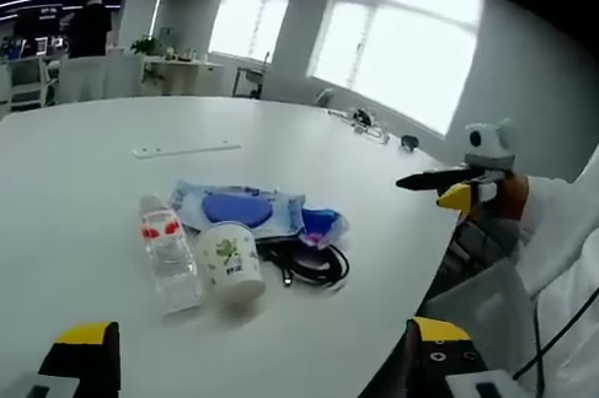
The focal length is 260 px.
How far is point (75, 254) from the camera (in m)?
0.271
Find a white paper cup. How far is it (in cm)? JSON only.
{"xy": [226, 253], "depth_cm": 27.6}
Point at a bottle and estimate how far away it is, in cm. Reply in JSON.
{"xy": [175, 272], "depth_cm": 25.3}
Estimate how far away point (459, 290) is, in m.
0.309
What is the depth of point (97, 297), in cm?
23.7
